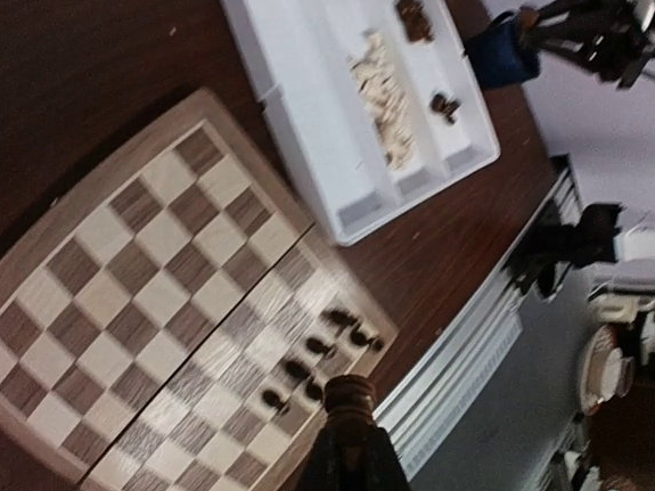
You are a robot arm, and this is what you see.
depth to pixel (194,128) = 264mm
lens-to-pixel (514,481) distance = 550mm
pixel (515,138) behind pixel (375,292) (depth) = 155mm
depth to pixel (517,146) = 538mm
